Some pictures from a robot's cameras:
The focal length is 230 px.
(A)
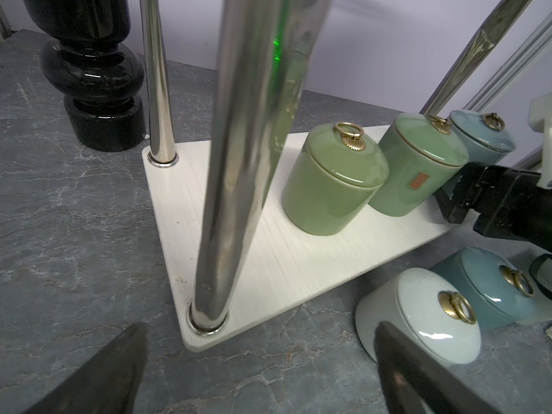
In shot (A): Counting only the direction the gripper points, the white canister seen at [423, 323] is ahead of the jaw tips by 61 millimeters.
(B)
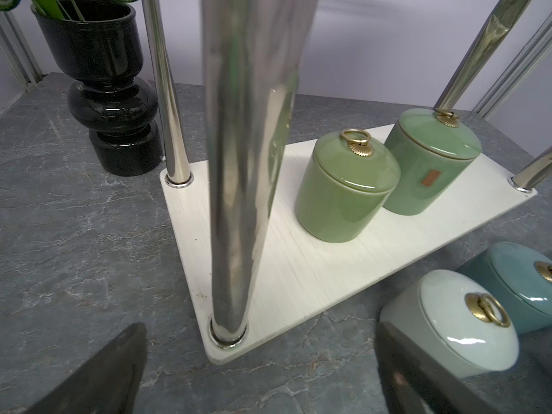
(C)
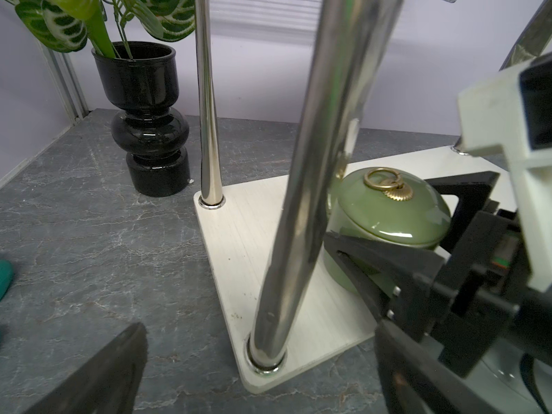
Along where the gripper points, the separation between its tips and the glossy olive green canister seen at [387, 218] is 68 millimeters.
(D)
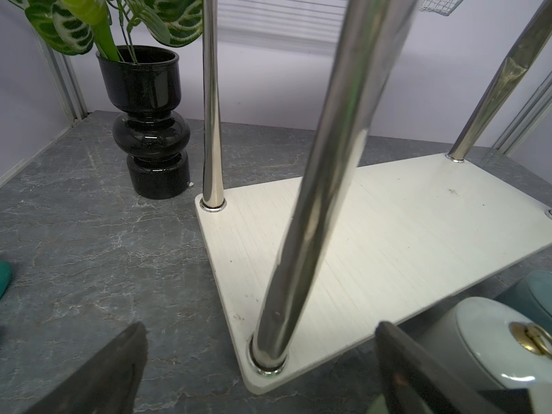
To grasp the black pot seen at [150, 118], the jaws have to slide left.
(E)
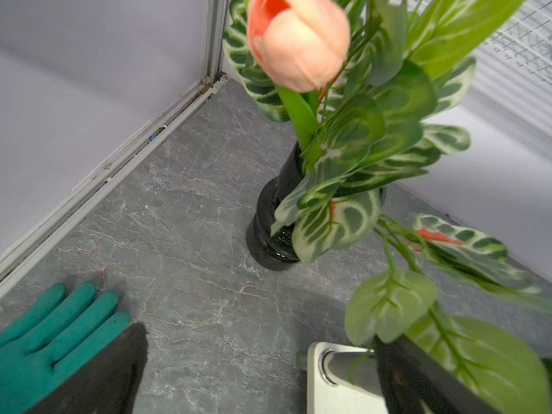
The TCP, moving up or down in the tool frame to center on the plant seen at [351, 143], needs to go 64 millimeters up.
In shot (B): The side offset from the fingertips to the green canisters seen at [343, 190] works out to 69 millimeters right.
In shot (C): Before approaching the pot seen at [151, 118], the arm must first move 134 millimeters left and 45 millimeters up.
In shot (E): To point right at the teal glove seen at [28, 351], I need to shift 209 millimeters left and 121 millimeters down.
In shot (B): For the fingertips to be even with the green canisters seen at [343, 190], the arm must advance 105 millimeters.
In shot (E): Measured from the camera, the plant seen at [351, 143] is 104 millimeters away.
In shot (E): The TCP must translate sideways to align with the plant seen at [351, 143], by 43 millimeters right.
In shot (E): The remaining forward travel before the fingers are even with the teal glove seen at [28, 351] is 71 millimeters.
